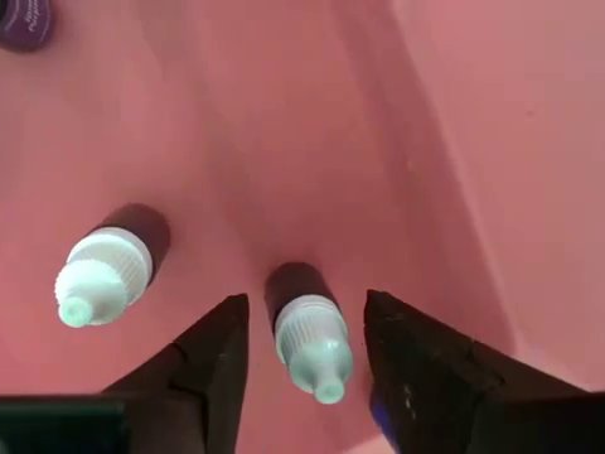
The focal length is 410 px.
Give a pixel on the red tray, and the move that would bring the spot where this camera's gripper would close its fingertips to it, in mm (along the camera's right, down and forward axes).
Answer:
[514,150], offset (62, -43, 16)

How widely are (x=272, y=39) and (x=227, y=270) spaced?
0.07m

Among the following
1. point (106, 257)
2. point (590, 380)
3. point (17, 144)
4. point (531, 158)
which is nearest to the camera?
point (106, 257)

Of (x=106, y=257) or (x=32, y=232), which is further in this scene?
(x=32, y=232)

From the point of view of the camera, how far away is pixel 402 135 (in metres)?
0.12

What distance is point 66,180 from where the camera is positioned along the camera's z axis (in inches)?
4.33

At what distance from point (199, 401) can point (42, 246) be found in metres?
0.09

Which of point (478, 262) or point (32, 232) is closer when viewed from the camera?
point (32, 232)

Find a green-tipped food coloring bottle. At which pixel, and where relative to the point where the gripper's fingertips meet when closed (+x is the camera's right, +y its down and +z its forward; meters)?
(309, 341), offset (0.001, 0.003, -0.025)

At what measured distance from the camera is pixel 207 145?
0.371 ft

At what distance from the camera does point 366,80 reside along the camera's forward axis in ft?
0.38

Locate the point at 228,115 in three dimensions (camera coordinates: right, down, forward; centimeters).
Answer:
(-2.1, -3.1, 11.2)

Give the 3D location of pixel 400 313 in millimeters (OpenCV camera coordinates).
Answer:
(21, 19, 90)

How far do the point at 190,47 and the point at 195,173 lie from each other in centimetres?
3.3

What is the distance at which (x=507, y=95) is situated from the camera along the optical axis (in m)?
0.12

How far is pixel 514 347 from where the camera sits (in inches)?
5.73

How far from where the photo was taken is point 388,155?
121 mm

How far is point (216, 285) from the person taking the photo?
4.90 inches

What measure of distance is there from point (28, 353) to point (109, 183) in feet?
0.21
